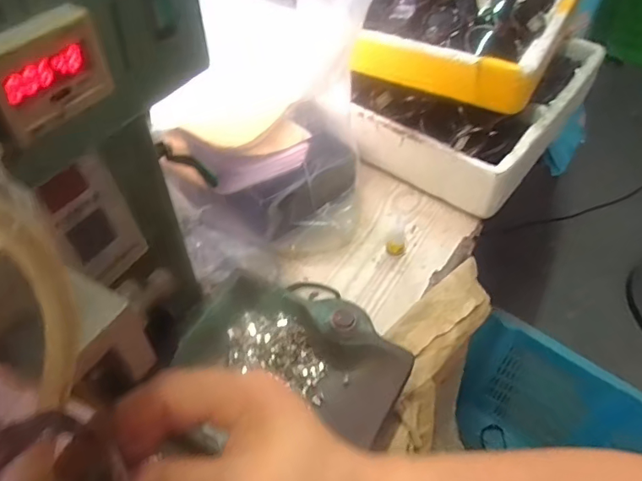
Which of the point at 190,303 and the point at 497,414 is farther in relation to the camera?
the point at 497,414

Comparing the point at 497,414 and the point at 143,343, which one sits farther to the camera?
the point at 497,414

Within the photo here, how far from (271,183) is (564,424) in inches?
32.65

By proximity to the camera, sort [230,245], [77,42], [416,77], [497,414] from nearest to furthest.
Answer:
[77,42] < [230,245] < [416,77] < [497,414]

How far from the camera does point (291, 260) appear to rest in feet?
1.904

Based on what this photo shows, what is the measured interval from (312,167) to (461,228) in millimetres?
204

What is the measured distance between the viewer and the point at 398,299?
55.4cm

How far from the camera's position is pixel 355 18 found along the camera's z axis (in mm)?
506

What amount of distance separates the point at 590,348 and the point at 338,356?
145.9cm

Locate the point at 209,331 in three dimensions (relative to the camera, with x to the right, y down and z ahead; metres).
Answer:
(-0.098, 0.080, 0.445)

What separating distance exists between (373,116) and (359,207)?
11.8cm

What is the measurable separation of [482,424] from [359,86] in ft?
3.000

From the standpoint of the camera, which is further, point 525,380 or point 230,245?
point 525,380

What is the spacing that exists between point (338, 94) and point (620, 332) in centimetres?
137.6

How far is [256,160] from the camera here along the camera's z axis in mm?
559

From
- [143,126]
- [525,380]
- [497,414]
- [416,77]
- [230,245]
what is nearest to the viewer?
[143,126]

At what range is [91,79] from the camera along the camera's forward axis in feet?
0.658

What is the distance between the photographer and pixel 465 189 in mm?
595

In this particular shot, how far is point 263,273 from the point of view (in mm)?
553

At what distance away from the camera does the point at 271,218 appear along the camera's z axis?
21.43 inches

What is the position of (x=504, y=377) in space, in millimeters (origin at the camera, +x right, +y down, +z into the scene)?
(403, 300, 1080)

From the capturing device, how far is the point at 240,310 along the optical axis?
1.519ft

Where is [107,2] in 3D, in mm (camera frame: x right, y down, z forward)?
(-88, -99, 203)
